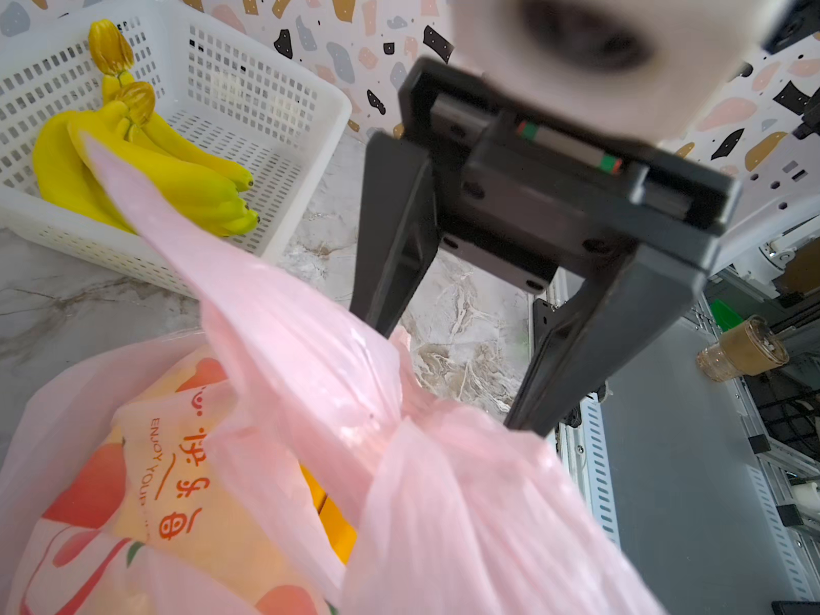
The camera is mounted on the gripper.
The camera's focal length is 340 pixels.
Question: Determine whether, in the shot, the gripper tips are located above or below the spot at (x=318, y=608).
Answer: The gripper tips appear above the spot at (x=318, y=608) in the shot.

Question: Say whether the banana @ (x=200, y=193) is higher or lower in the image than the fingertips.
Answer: In the image, the banana @ (x=200, y=193) appears higher than the fingertips.

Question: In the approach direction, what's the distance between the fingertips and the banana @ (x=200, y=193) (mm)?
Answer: Roughly 263 millimetres.

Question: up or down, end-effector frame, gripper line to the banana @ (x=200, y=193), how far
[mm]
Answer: It's 43 millimetres up.

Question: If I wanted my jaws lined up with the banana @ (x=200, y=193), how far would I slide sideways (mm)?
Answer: From here, 196 millimetres left.

